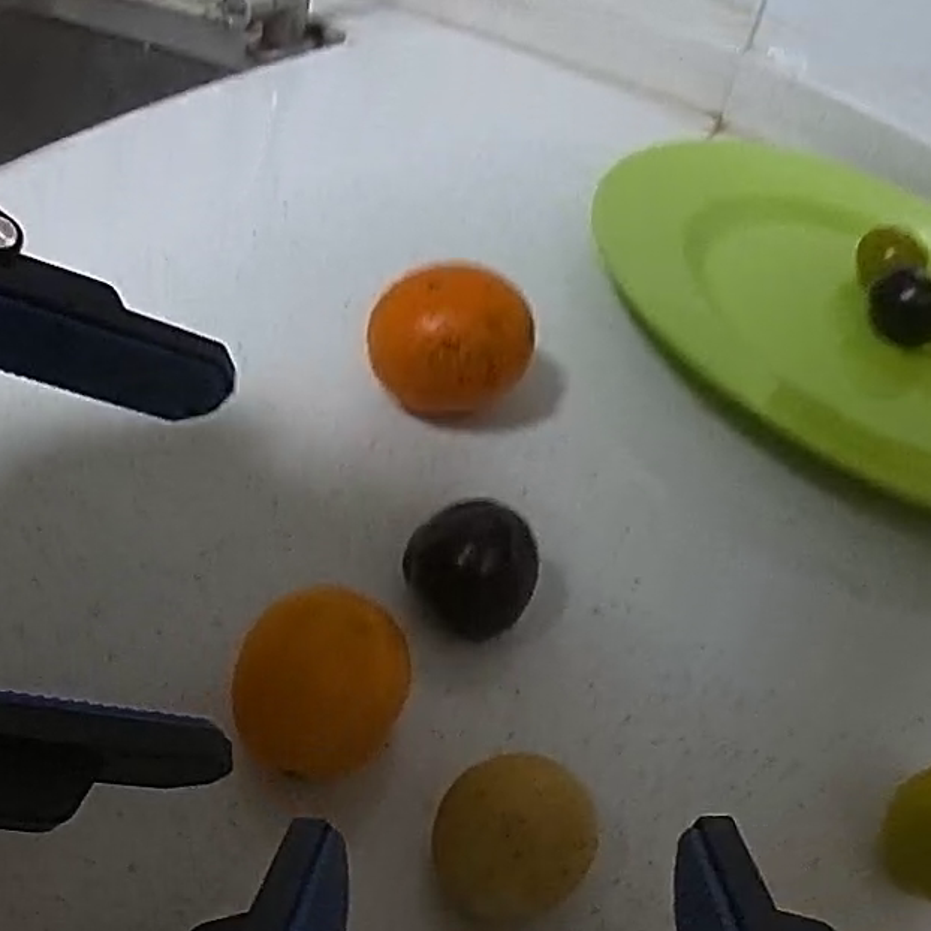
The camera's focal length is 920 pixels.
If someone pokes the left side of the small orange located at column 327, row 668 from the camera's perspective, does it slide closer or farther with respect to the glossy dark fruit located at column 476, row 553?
closer
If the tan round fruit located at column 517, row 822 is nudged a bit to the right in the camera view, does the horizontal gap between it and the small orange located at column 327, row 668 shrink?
no
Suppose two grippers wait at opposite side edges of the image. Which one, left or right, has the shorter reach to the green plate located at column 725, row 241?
right
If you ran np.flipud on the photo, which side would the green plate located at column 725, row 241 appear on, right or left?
right
